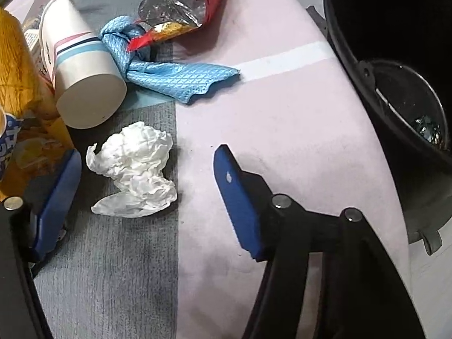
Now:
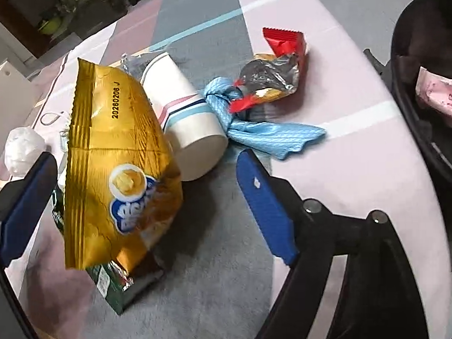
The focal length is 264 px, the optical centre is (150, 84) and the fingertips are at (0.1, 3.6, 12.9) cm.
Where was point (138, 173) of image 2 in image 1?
out of view
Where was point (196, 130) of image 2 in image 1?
[83, 68]
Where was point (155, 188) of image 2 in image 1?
[18, 128]
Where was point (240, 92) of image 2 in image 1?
[142, 30]
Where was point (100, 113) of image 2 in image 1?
out of view
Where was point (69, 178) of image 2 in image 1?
out of view
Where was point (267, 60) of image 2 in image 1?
out of view
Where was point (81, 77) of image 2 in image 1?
out of view
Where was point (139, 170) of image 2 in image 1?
out of view
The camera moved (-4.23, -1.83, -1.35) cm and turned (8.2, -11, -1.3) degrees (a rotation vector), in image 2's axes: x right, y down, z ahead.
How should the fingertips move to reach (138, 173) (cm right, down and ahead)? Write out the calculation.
Same point in image 1: out of view, so can't triangulate
Estimated depth ≈ 12.7 cm
Right of the camera ≈ -0.6 cm
Down from the camera ≈ 4.5 cm
From the fingertips = (right, down, depth) − fingertips = (-0.6, 4.5, 12.7) − (0.1, 3.6, 12.9) = (-0.7, 0.9, -0.2) cm
Between the fingers? yes
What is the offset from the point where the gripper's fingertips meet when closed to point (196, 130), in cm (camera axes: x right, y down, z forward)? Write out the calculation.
Same point in image 1: (83, 68)
Lens distortion: small
Corrected for the turn = (83, 68) rotated by (-8.2, 11, 1.3) degrees = (135, 105)
Shift in x = 135 − 196 = -61 px
Pixels from centre = 135 − 150 = -15 px
Depth = (focal length × move right − pixels from centre × move ahead) ÷ shift = (264 × (-4.23) − (-15) × (-1.35)) ÷ (-61) = (-1116.72 − 20.25) ÷ (-61) = -1136.97 ÷ (-61) = 18.6 cm
Right of the camera = (x − centre x) × depth ÷ focal length = (196 − 150) × 18.6 ÷ 264 = 3.2 cm
Down from the camera = (y − centre y) × depth ÷ focal length = (130 − 84) × 18.6 ÷ 264 = 3.2 cm
From the fingertips = (right, down, depth) − fingertips = (3.2, 3.2, 18.6) − (0.1, 3.6, 12.9) = (3.1, -0.4, 5.7) cm
Between the fingers? no
